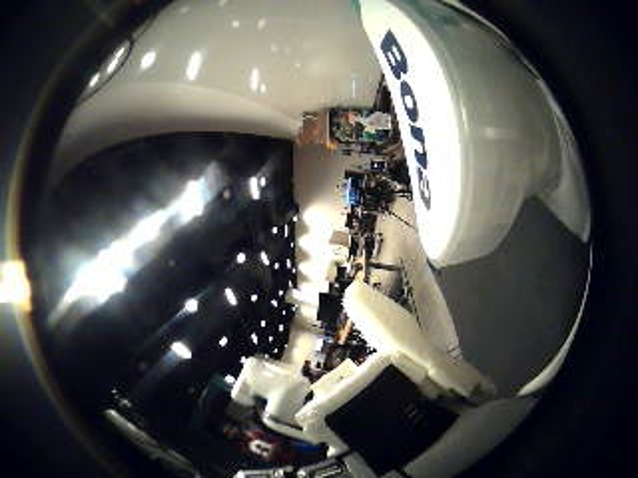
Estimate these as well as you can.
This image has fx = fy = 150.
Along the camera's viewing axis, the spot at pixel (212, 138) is 8ft out.
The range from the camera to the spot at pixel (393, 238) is 10ft.
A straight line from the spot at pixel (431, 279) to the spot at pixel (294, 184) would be 17ft long.
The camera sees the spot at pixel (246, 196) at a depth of 12ft.
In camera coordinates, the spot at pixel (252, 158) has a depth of 12ft.
